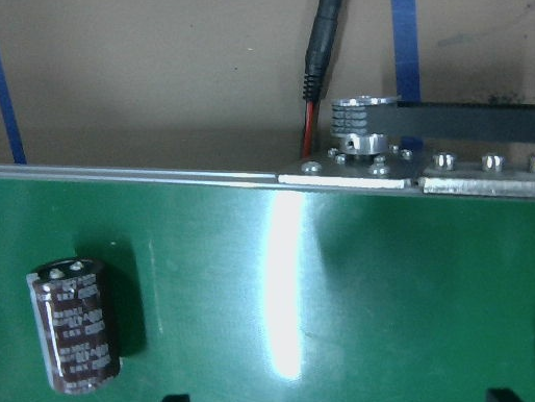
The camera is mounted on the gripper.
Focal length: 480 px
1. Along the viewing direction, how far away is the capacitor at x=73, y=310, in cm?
19.7 cm.
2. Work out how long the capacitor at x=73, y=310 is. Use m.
0.058 m.
